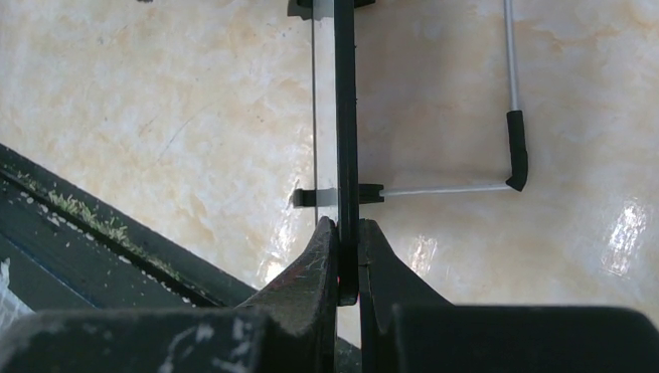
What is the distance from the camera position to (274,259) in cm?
37.5

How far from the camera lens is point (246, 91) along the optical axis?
0.394m

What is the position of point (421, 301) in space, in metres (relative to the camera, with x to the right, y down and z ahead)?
(0.017, 0.021, 0.080)

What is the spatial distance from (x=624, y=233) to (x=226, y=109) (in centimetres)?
32.9

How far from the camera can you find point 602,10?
25.1 centimetres

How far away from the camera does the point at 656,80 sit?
23.6cm

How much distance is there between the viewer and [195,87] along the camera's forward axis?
42.7 centimetres

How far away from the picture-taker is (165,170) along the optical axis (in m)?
0.445

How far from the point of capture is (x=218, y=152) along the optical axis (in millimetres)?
410

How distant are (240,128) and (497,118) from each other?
223 mm

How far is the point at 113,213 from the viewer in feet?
1.640

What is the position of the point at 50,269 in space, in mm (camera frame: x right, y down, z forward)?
(-320, 96, 530)

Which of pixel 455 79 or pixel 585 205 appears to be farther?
pixel 455 79

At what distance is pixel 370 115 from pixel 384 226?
0.280 ft

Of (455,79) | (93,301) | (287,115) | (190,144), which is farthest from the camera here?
(93,301)

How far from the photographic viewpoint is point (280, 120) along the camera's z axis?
1.230 feet

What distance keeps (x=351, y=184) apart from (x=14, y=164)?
24.85 inches

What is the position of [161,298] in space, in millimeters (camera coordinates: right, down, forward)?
(-161, 107, 437)

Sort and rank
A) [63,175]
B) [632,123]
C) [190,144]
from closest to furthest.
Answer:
[632,123] < [190,144] < [63,175]

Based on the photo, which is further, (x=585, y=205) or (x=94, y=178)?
(x=94, y=178)

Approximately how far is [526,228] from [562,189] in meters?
0.034

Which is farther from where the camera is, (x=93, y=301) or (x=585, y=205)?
(x=93, y=301)

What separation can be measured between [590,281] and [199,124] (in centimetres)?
34.8
